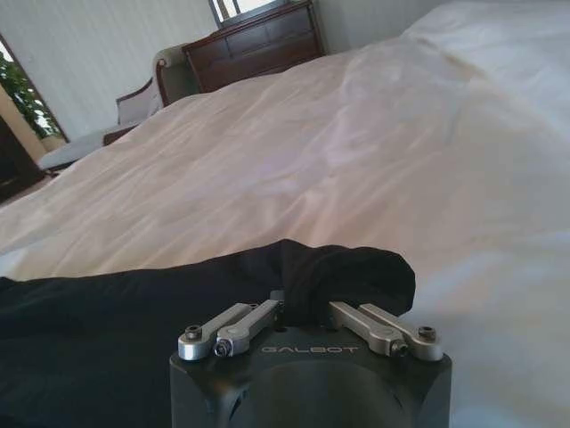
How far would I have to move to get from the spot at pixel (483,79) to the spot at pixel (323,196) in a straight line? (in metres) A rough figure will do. Approx. 0.41 m.
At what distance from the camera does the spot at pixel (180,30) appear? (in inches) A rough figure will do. Approx. 133 in.
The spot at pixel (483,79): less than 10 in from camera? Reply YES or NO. NO.
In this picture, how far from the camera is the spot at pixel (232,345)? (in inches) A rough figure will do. Approx. 5 in.
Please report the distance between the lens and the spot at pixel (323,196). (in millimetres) Approx. 424 mm.
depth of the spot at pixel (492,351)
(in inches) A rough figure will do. Approx. 8 in.
